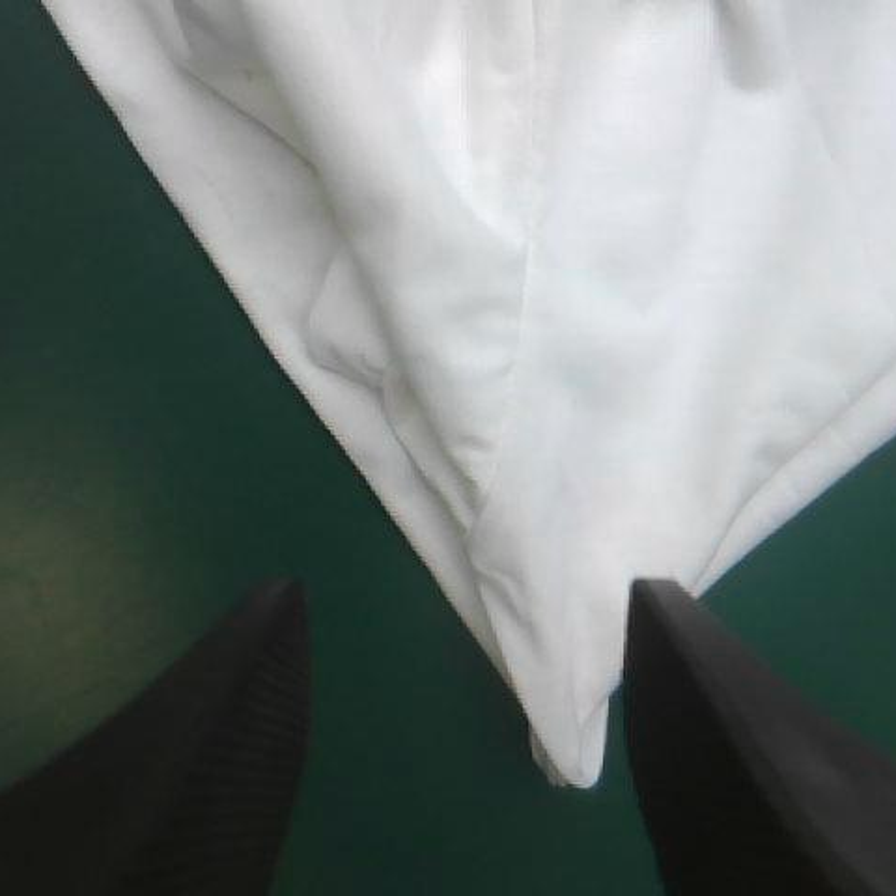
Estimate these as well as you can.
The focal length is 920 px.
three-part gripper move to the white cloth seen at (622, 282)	right: 4 cm; up: 1 cm; forward: 14 cm
